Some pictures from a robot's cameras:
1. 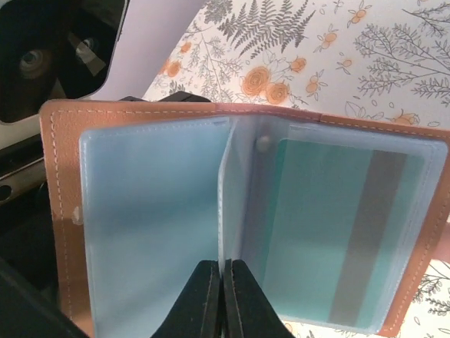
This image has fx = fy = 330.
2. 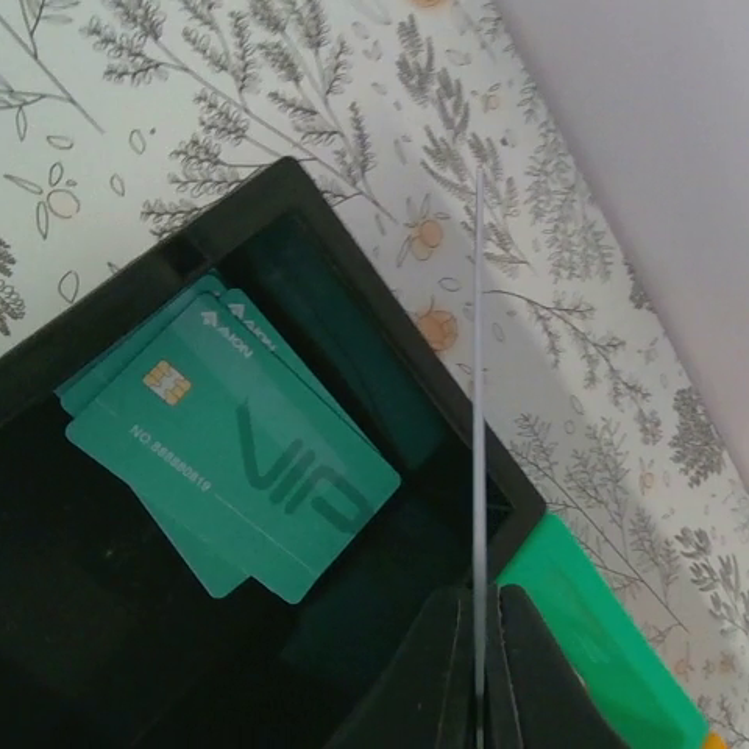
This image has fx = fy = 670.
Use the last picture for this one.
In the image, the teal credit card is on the left.
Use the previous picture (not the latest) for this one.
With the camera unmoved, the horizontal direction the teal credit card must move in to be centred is left.
